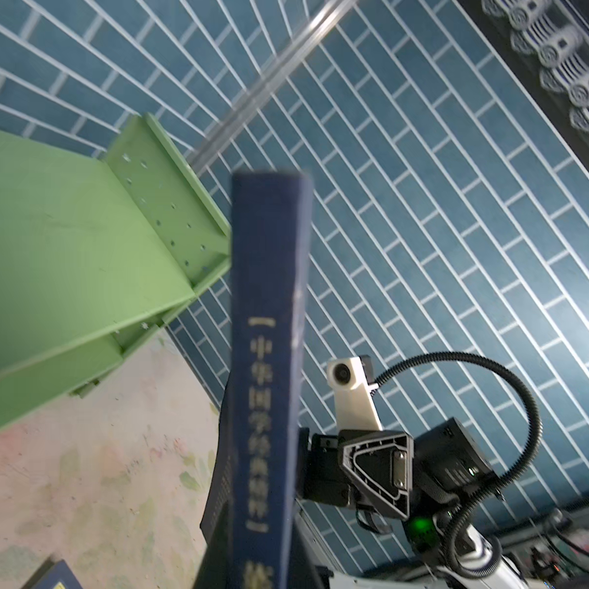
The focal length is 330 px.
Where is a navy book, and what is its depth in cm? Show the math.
Pixel: (256, 501)
Edges: (230, 380), (300, 381)
Apparent span = sqrt((300 - 230)**2 + (381 - 380)**2) = 70 px
Physical span ~ 1.1 cm
Distance from the camera = focal length * physical span / apparent span = 330 * 1.1 / 70 = 5.2 cm
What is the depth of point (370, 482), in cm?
28.1
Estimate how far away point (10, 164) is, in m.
0.281
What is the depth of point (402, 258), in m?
0.680
